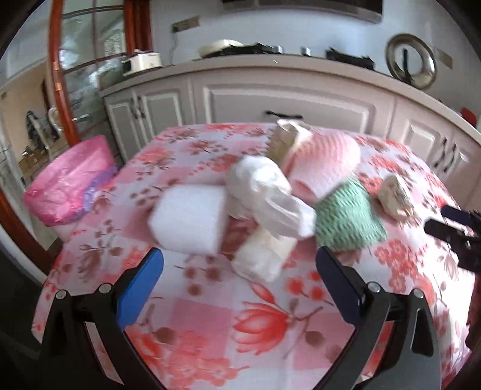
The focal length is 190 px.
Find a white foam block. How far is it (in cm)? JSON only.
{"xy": [187, 219], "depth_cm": 16.6}
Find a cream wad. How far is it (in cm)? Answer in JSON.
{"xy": [261, 254], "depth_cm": 16.0}
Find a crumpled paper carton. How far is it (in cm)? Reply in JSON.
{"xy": [393, 197], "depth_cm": 18.1}
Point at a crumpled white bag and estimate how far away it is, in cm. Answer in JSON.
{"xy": [264, 192], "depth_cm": 15.2}
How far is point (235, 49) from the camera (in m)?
0.63
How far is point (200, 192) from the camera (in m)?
0.19
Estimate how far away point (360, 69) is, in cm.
34.6
